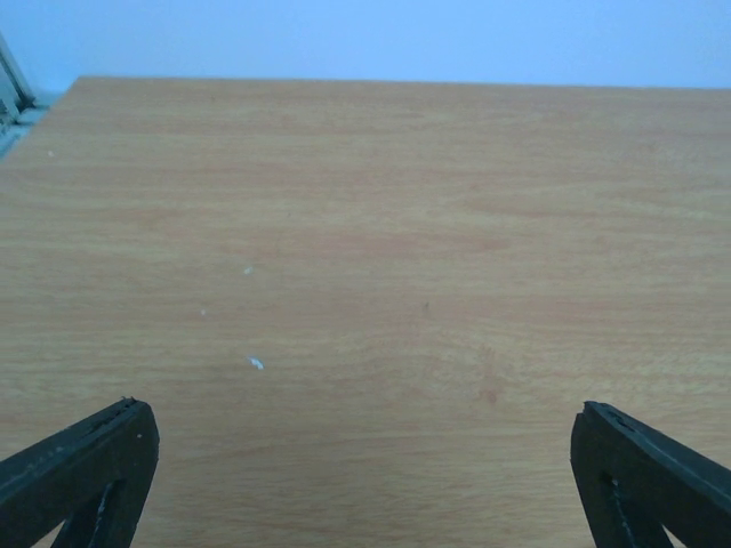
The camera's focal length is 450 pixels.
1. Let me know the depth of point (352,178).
Depth: 31.4 cm.
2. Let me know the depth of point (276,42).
Depth: 39.6 cm.
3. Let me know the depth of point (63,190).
Depth: 29.4 cm.
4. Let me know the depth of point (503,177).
Depth: 32.3 cm.
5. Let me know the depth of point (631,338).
Depth: 22.9 cm.
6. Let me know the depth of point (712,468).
Depth: 6.6 cm.
